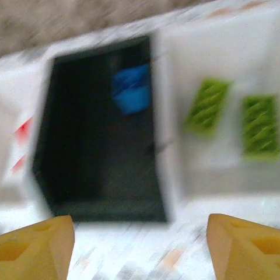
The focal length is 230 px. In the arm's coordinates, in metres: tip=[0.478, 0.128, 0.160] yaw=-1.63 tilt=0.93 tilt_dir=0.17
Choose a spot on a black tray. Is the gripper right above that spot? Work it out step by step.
Black tray: at (95, 151)
Spot straight below the gripper: (184, 239)
Error right in the picture ≈ -0.095 m
Error up in the picture ≈ 0.103 m
Picture right, in the arm's axes = (cos(yaw), sin(yaw)) = (cos(-1.63), sin(-1.63)) = (-0.059, -0.998)
Picture up, in the arm's axes = (-sin(yaw), cos(yaw)) = (0.998, -0.059)
Move = error right * picture right + error up * picture up = -0.095 * (-0.059, -0.998) + 0.103 * (0.998, -0.059) = (0.108, 0.089) m
New position = tip + move = (0.478, 0.128) + (0.108, 0.089) = (0.586, 0.217) m
Length of the move = sqrt(0.108^2 + 0.089^2) = 0.140 m
Lined up (within 0.02 m)? 0.140 >= 0.02, so no
